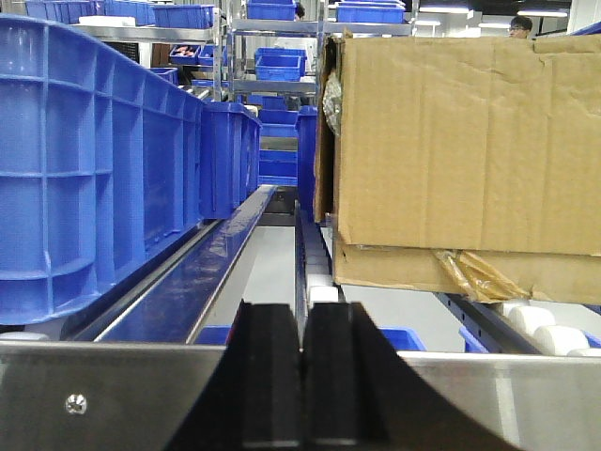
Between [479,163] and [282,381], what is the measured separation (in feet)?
0.958

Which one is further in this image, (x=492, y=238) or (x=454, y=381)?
(x=492, y=238)

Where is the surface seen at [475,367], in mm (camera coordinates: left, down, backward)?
(-67, 60, -182)

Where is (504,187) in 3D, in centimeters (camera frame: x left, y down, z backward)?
(-14.4, -1.8, -33.6)

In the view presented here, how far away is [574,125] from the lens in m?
0.327

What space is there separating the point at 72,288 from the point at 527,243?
0.303m

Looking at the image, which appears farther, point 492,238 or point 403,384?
point 492,238

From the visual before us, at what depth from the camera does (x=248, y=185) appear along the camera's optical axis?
851 millimetres

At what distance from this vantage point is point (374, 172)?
34.4cm

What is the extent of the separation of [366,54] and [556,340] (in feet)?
0.745

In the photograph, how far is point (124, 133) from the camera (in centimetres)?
33.6

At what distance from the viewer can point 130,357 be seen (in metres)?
0.181

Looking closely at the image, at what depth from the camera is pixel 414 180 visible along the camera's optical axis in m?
0.342

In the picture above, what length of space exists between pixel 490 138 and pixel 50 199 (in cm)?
28.6

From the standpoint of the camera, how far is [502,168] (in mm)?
335

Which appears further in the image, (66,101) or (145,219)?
(145,219)

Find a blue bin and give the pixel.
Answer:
(85, 160)

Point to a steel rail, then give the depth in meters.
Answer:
(114, 396), 0.178 meters

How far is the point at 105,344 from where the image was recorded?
0.188 m

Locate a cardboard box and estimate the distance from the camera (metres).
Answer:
[460,151], 0.337 metres
